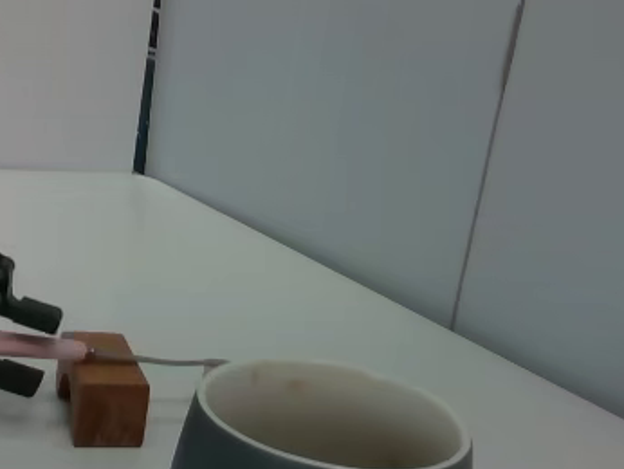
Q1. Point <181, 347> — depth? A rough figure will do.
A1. 580mm

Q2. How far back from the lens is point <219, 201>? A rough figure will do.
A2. 902mm

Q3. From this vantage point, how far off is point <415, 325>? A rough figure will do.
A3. 693mm

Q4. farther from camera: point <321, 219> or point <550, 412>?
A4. point <321, 219>

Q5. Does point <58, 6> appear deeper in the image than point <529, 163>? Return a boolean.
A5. true

